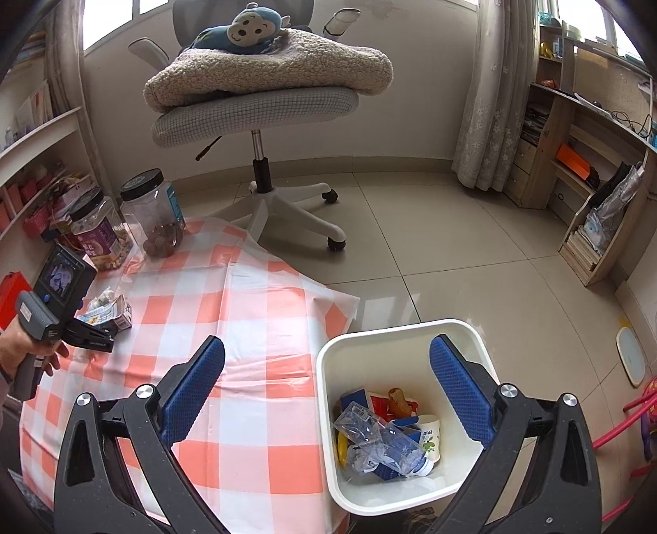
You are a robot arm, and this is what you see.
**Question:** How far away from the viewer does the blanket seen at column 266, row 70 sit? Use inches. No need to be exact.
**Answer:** Approximately 14 in.

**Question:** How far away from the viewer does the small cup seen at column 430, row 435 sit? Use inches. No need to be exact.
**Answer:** Approximately 13 in.

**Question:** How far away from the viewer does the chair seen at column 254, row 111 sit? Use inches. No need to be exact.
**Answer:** Approximately 16 in.

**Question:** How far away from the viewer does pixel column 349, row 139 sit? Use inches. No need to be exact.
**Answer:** Approximately 46 in.

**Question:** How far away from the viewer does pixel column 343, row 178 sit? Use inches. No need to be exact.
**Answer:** Approximately 48 in.

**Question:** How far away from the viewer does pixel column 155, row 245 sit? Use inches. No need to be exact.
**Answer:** Approximately 16 in.

